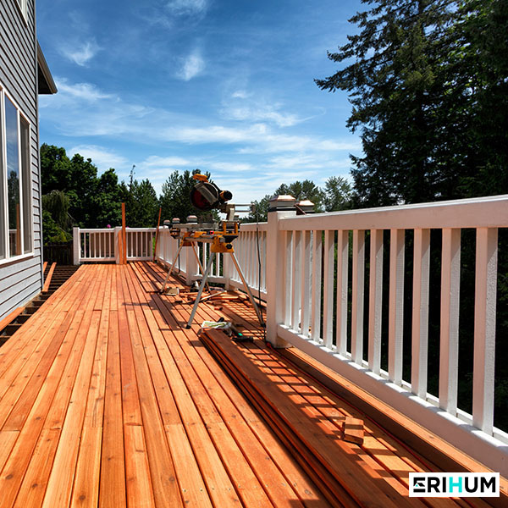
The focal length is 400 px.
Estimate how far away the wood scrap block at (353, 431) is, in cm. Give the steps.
Edges: (353, 417), (353, 443)
Physical size ≈ 10.4 cm
Apparent size = 443 − 417 = 26 px
Distance = focal length × physical size ÷ apparent size = 400 × 10.4 ÷ 26 = 160.0 cm
